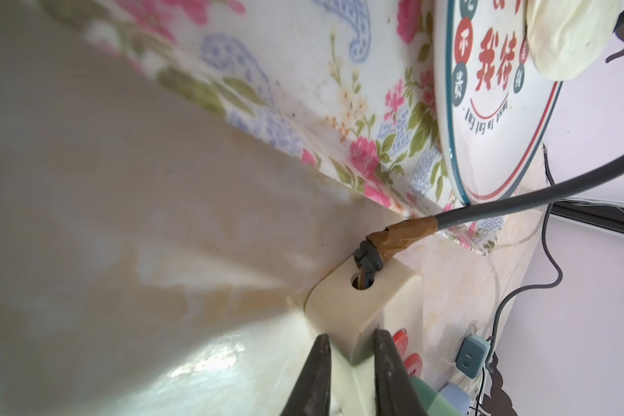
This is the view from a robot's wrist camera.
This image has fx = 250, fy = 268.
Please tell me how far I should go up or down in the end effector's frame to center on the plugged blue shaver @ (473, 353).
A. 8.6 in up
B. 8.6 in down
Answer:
B.
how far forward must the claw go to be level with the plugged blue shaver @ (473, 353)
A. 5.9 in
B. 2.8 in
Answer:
A.
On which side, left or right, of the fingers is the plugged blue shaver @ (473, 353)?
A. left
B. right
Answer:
B.
